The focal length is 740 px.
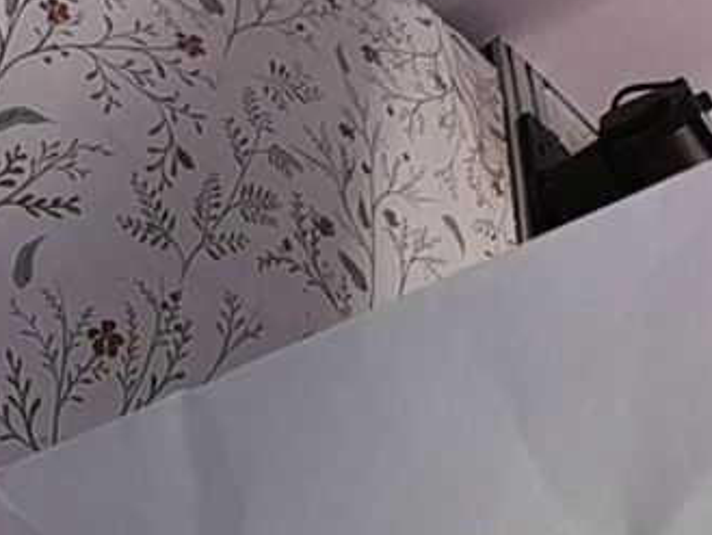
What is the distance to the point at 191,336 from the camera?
27.4 centimetres

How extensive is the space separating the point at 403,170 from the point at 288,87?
0.284 ft

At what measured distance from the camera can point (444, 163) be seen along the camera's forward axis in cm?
48.5

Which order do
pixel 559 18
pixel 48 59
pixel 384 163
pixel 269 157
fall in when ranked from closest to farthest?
pixel 48 59, pixel 269 157, pixel 384 163, pixel 559 18

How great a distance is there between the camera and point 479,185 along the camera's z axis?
0.503 metres

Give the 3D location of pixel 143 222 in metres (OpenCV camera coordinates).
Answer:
(-0.084, -0.018, 0.284)

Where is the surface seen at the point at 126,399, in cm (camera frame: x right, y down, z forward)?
(-7.8, 4.5, 24.0)

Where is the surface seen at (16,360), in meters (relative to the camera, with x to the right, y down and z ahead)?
(-0.109, 0.030, 0.218)

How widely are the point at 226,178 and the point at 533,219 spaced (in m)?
0.276

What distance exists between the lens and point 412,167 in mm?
449

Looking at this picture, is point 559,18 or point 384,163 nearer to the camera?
point 384,163

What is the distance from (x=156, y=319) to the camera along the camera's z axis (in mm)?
266

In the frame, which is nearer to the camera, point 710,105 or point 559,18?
point 710,105

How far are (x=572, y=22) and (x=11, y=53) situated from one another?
57.6 cm

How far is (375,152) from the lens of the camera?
0.429 m

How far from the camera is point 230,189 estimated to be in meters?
0.328

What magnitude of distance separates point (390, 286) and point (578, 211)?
22.6 cm

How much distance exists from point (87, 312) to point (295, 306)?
101 mm

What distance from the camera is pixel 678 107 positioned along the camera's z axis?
0.461 m

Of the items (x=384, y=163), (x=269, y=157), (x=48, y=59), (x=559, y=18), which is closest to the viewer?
(x=48, y=59)

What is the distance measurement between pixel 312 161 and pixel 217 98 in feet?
0.197

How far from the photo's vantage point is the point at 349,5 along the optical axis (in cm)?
50.9
